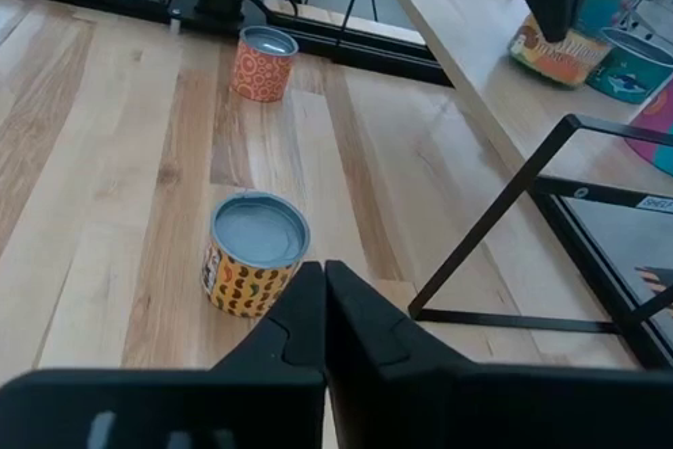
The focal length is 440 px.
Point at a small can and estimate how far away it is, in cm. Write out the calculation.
Pixel: (259, 229)
Opposite edges: (221, 309), (277, 197)
Size in the image = √((277 − 221)² + (309 − 197)²) = 125 px
Actual size ≈ 8.3 cm
Depth = focal length × actual size ÷ size in the image = 440 × 8.3 ÷ 125 = 29.2 cm
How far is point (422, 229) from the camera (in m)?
0.406
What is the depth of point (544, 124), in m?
0.281
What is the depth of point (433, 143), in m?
0.522
